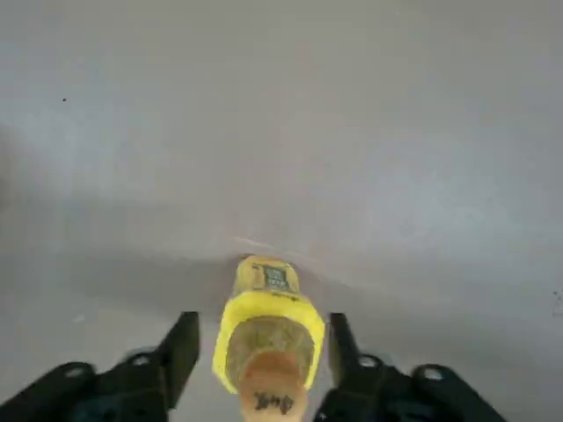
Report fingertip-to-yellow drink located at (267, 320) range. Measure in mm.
~14 mm
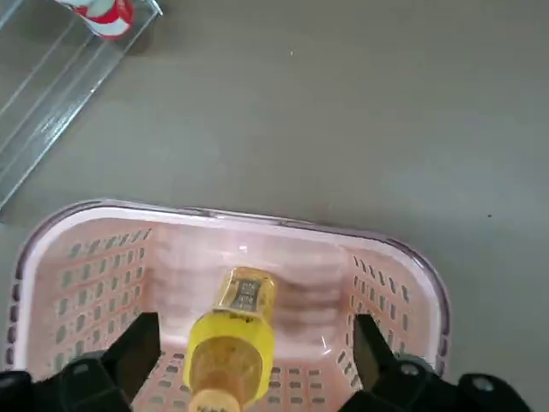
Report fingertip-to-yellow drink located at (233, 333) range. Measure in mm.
~74 mm
